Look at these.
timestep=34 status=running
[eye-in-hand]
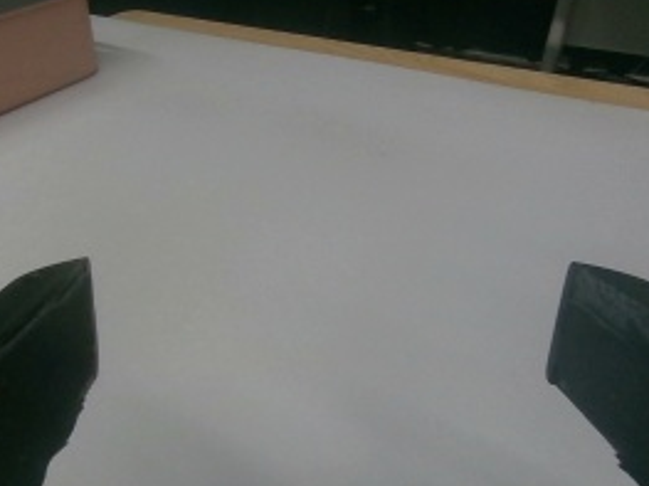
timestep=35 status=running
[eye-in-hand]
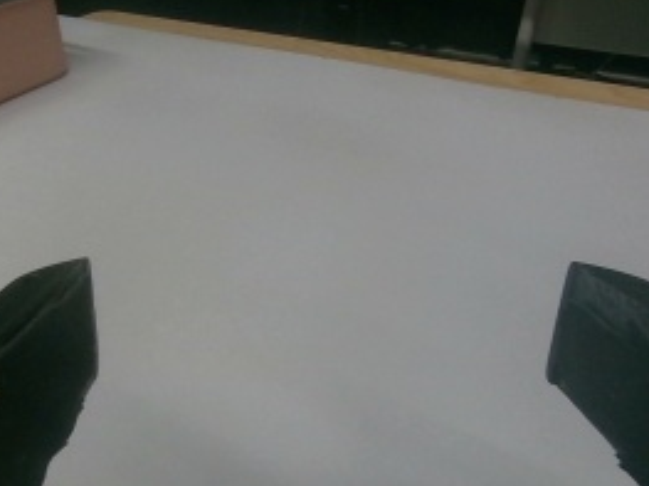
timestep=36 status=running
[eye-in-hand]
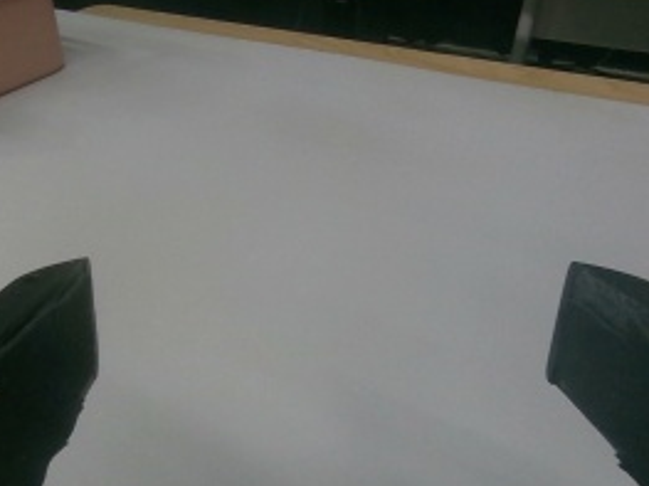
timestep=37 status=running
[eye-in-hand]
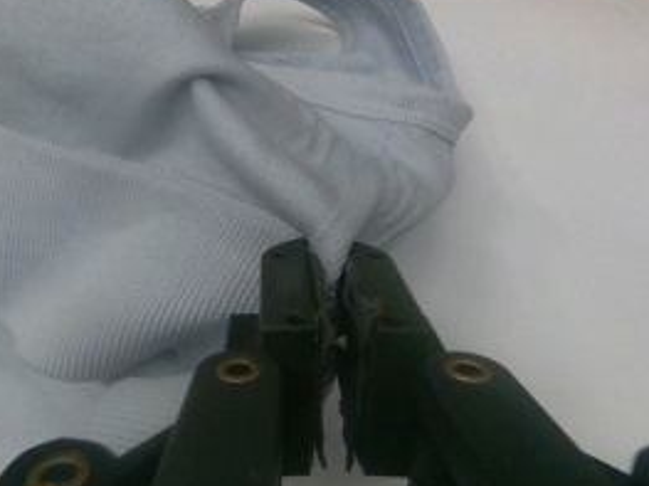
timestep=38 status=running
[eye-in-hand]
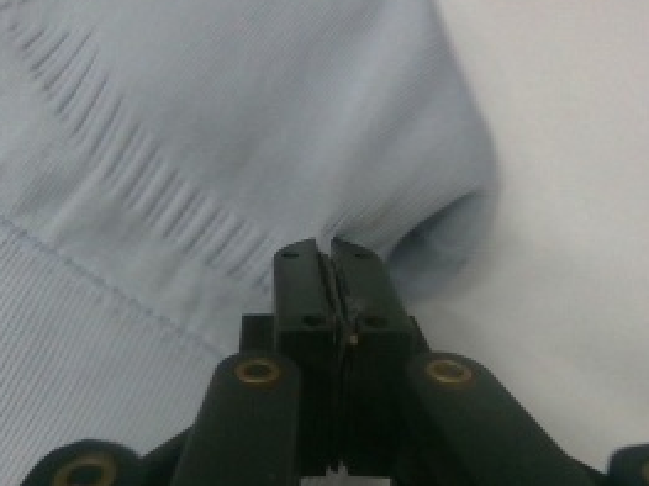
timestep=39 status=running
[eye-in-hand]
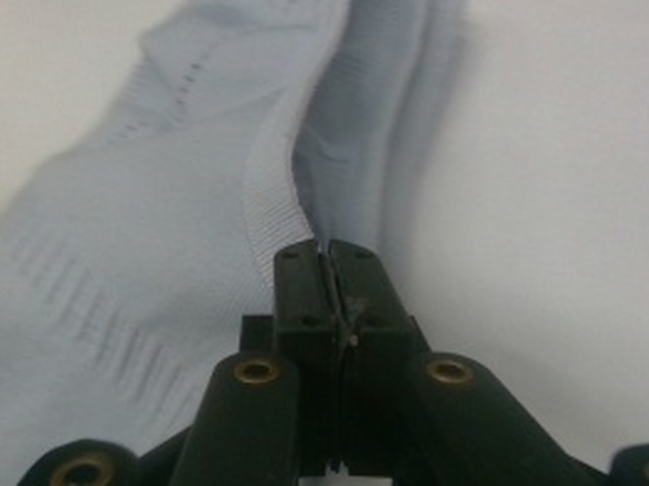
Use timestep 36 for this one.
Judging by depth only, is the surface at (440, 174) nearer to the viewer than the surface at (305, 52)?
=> yes
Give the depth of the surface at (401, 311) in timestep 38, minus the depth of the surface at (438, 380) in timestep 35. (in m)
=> -0.125 meters
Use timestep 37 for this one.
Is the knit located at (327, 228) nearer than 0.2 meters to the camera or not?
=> yes
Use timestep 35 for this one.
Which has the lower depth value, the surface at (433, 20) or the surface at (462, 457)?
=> the surface at (462, 457)
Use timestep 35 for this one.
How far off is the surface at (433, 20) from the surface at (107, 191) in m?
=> 1.821 meters
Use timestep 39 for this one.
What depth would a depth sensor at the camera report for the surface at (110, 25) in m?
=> 0.301 meters
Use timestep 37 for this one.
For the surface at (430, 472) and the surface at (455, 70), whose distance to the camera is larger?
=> the surface at (455, 70)
